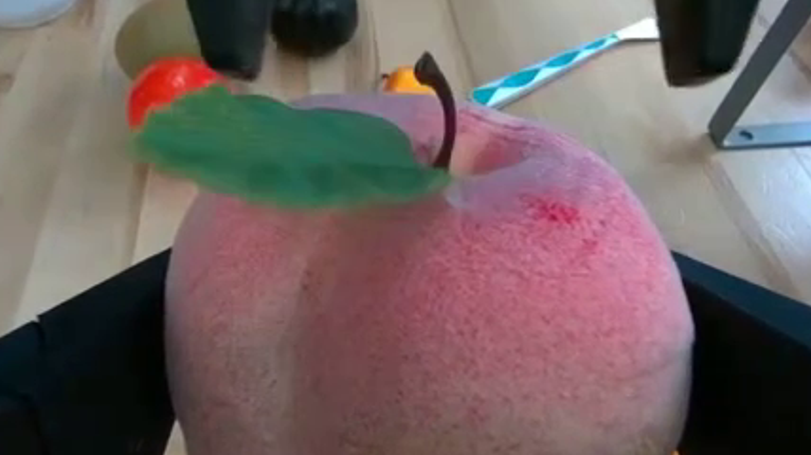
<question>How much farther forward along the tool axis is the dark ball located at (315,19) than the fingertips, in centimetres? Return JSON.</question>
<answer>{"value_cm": 27.2}</answer>
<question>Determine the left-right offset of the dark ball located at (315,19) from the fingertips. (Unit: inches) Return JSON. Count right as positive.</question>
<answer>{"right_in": -1.6}</answer>
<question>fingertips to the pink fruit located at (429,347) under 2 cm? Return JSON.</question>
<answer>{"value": false}</answer>
